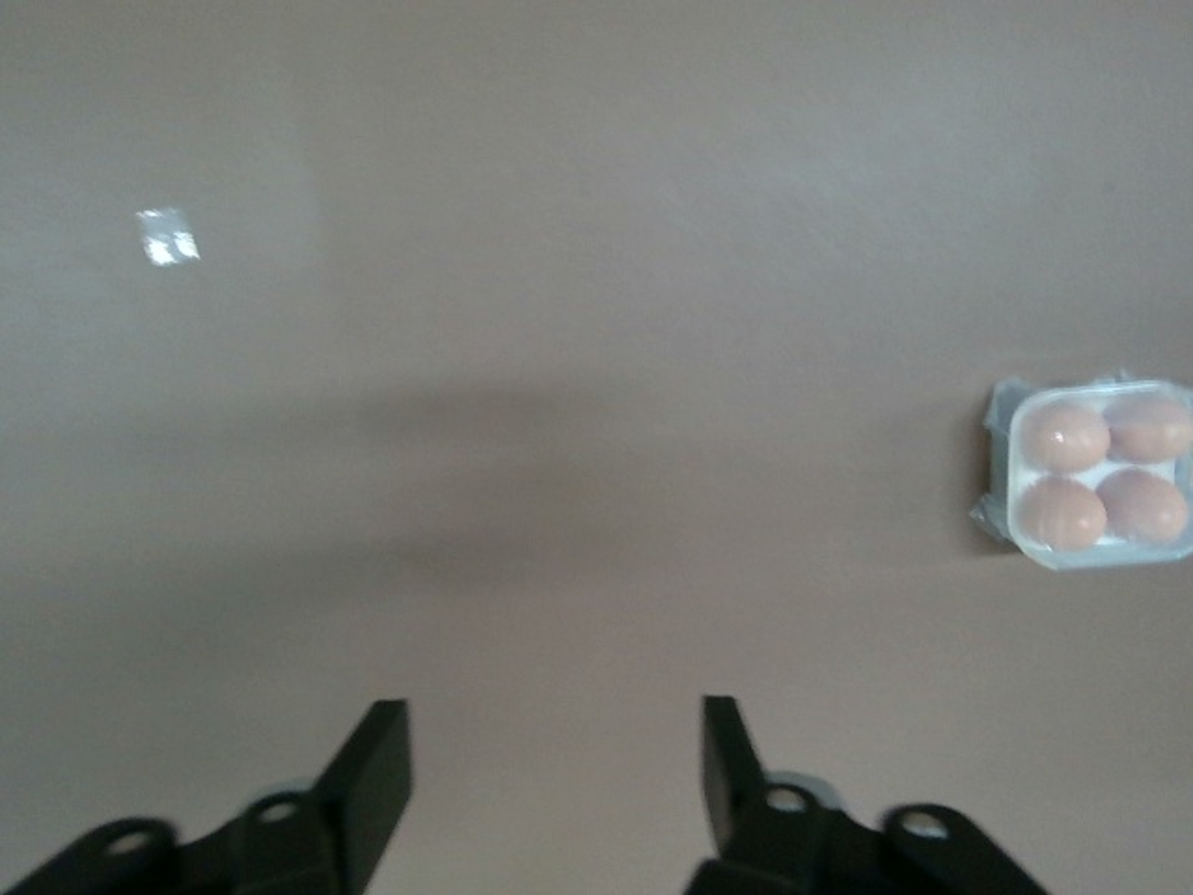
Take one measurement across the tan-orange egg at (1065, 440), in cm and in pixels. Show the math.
Physical size ~ 3.9 cm
Edges: (1065, 403), (1065, 472)
Size in pixels = 472 - 403 = 69 px
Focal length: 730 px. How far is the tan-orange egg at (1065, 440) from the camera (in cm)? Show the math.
Depth = focal length * physical size / size in pixels = 730 * 3.9 / 69 = 41.3 cm
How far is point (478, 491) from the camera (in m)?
0.450
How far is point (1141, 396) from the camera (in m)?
0.397
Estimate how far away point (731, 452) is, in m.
0.446
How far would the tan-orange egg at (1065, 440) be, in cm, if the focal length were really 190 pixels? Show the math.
Depth = focal length * physical size / size in pixels = 190 * 3.9 / 69 = 10.7 cm
